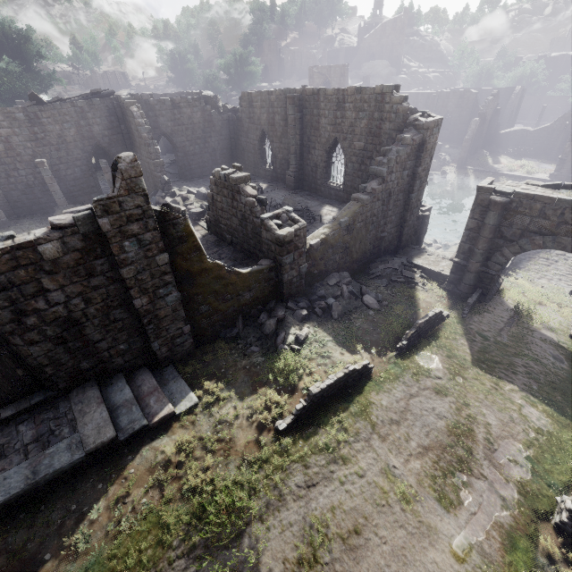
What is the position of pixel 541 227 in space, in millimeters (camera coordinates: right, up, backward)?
(10623, 2437, -11906)

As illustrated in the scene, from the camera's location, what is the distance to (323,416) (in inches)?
344

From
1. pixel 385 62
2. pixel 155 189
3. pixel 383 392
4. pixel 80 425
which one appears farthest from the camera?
pixel 385 62

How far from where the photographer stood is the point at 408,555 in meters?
6.02

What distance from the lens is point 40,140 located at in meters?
20.0

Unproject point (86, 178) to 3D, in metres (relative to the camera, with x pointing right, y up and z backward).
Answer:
(-15.76, 8.50, -22.56)

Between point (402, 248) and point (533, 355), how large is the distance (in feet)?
30.2

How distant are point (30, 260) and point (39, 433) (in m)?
4.75

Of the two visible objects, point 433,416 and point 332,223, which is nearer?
point 433,416

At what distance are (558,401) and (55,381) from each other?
1579 centimetres

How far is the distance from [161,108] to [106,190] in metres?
8.74

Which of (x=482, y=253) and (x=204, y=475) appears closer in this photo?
(x=204, y=475)

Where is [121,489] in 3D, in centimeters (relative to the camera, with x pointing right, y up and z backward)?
(-408, -503, -707)

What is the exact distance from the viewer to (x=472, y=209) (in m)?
13.4

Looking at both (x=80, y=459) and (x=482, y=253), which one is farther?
(x=482, y=253)

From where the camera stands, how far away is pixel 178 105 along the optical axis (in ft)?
80.2

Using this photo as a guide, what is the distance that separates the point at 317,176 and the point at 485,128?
34974mm

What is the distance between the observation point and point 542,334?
12578mm

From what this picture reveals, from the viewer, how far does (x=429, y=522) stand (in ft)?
21.3

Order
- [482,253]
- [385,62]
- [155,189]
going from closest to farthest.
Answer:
[482,253]
[155,189]
[385,62]

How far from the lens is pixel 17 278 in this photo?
266 inches

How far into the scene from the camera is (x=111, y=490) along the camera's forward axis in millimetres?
7199

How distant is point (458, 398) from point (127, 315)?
429 inches
